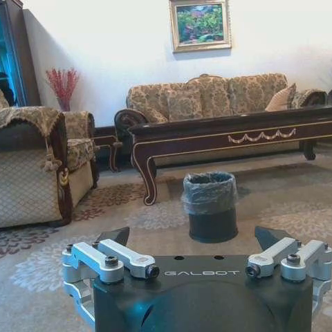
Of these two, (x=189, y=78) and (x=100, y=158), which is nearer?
(x=100, y=158)

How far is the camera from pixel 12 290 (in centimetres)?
99.6

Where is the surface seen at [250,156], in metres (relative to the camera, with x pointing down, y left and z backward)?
(-0.104, -0.935, -2.992)

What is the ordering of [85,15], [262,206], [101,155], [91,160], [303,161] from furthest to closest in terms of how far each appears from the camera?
[85,15], [101,155], [303,161], [91,160], [262,206]

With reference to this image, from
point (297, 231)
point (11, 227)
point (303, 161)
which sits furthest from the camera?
point (303, 161)

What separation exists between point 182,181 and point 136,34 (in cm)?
228.2

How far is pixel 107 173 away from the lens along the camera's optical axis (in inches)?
117.44

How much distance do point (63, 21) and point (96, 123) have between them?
4.303ft

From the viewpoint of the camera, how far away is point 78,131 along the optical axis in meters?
2.246

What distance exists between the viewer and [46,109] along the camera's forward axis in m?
1.344

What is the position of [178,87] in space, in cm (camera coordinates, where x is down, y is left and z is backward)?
(-99.0, -16.2, -341.5)

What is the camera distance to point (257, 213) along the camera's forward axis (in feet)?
4.644

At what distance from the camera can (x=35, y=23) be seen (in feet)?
11.369

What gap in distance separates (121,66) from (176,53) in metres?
0.741

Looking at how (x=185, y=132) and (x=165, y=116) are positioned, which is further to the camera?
(x=165, y=116)

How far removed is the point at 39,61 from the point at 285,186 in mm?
3315

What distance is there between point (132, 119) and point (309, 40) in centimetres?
276.6

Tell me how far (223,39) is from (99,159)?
2271mm

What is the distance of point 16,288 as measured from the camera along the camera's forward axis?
100.8cm

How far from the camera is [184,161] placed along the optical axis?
292.0cm

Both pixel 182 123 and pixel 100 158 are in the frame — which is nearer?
pixel 182 123

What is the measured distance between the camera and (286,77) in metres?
3.738

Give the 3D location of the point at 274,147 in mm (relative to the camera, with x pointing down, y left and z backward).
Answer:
(-198, -1170, -2893)
